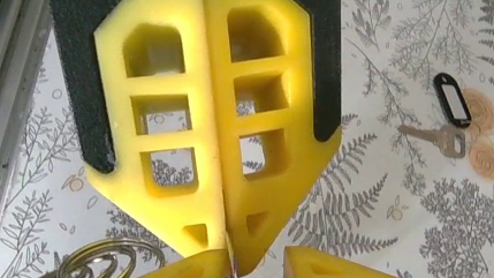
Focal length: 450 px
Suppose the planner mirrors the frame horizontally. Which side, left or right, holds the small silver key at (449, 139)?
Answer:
Left.
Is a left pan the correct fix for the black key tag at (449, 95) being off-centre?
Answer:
No.
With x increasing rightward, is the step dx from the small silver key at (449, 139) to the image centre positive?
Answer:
No.
